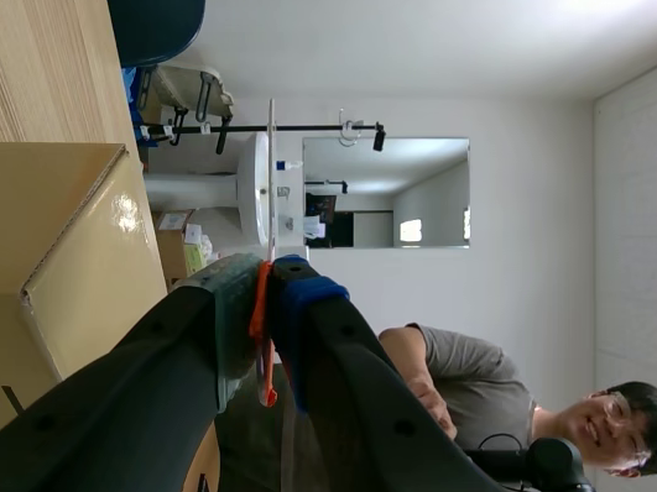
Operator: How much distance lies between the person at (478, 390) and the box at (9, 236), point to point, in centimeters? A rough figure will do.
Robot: 103 centimeters.
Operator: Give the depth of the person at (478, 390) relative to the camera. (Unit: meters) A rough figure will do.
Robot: 1.03 meters.
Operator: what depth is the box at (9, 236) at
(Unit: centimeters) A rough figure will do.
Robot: 15 centimeters.
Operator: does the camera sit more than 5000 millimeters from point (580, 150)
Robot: No.
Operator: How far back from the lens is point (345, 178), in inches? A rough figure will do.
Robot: 123 inches.
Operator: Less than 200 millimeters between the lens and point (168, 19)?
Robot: No.
